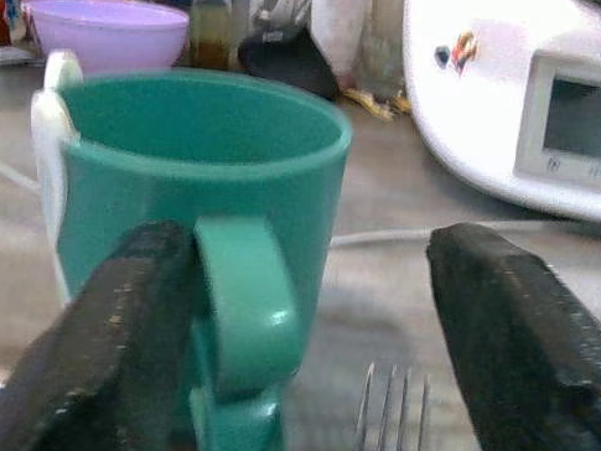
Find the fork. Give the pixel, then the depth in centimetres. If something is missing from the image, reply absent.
(387,446), 15 centimetres
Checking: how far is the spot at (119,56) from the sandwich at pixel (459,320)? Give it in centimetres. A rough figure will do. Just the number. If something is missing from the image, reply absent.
absent
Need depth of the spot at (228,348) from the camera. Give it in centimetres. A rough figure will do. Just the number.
8
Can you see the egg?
Nope.
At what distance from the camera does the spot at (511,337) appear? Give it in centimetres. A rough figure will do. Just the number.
7
